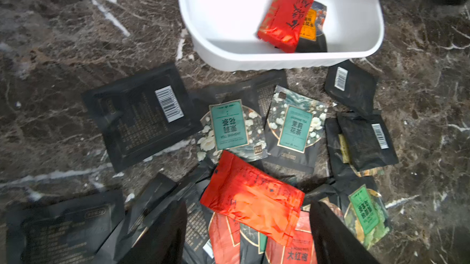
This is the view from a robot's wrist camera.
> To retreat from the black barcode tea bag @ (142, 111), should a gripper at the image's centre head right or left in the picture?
Right.
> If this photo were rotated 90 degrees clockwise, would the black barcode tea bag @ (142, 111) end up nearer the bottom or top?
Top.
